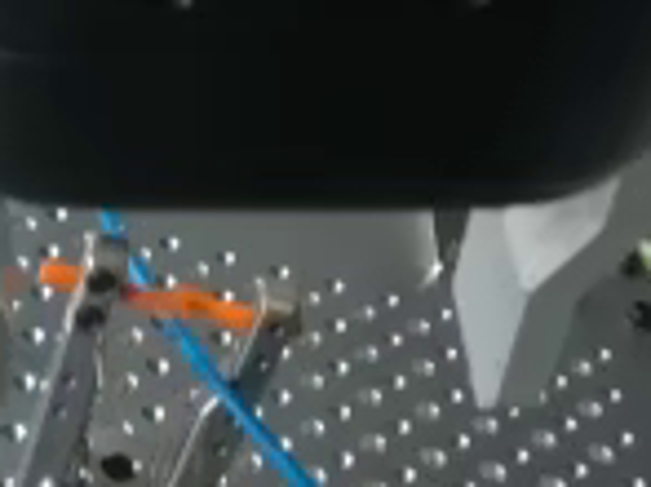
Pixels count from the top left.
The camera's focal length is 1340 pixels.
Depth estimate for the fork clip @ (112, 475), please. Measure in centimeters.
It's roughly 22.1 cm from the lens.
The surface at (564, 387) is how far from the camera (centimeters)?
That's 47.2 cm.
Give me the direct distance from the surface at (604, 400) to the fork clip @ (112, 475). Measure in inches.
My estimate is 11.2 in.
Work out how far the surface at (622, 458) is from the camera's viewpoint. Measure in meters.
Approximately 0.455 m.
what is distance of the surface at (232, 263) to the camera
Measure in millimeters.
The camera is 460 mm from the surface at (232, 263).
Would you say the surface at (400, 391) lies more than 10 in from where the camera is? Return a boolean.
True
